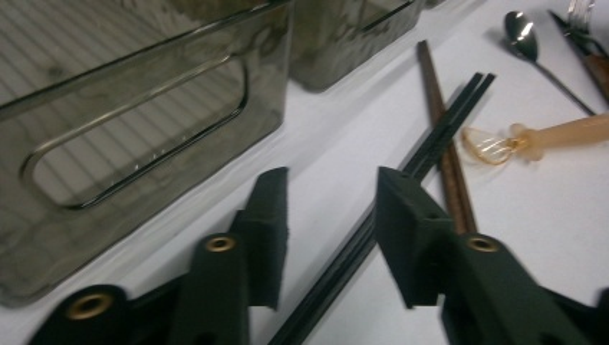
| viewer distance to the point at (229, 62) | 13 centimetres |
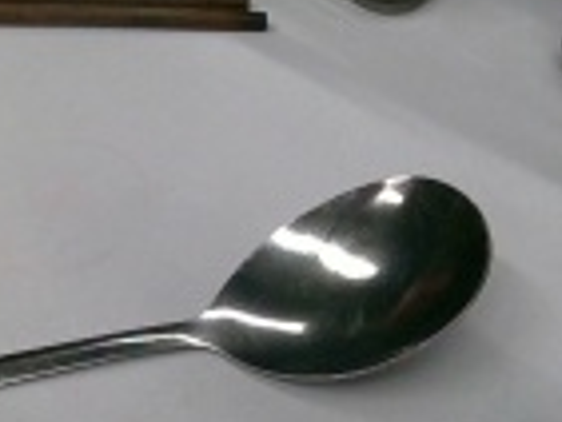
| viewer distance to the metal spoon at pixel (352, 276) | 15 centimetres |
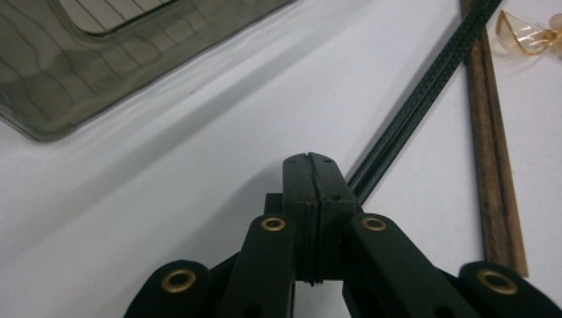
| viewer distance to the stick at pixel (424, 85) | 14 centimetres |
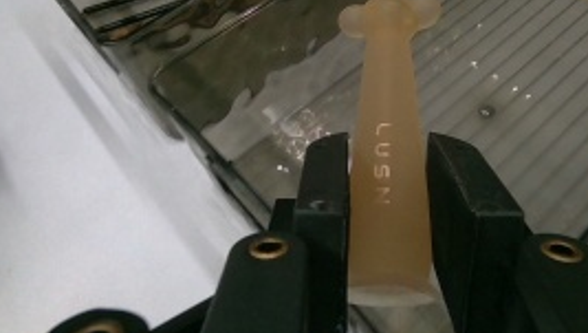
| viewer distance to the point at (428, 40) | 27 centimetres |
